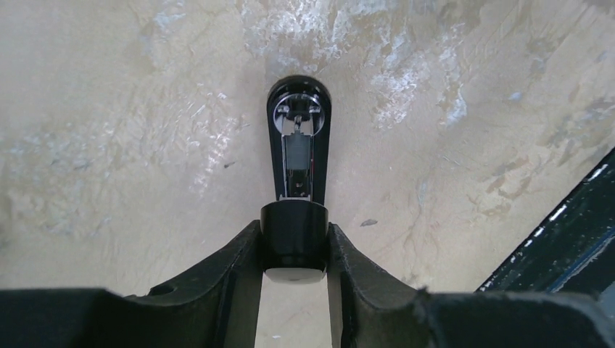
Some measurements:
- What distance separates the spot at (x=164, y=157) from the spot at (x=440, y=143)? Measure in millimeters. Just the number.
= 211
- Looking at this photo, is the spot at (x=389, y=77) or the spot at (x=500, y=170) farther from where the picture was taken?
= spot at (x=500, y=170)
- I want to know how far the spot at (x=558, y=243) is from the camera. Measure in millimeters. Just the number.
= 289
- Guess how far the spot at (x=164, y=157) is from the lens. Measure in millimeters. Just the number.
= 228
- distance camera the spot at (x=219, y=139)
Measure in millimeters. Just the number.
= 227
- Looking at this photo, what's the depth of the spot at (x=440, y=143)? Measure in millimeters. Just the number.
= 245
